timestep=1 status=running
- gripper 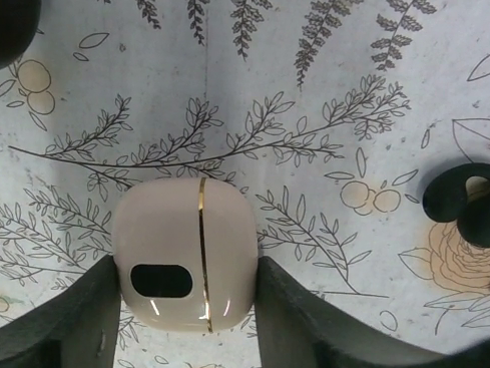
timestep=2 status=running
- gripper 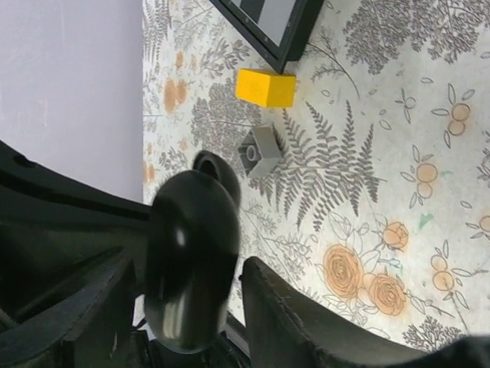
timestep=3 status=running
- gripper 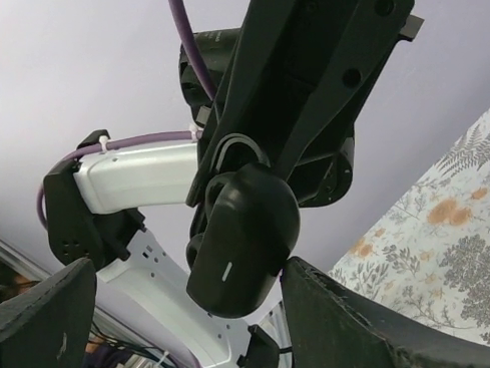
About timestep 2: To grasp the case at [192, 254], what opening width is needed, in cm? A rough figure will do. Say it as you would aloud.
three centimetres
